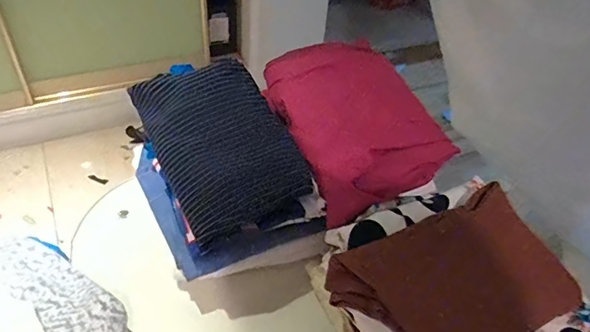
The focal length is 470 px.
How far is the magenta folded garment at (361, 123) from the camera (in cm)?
64.5
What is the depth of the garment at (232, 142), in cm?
60.0
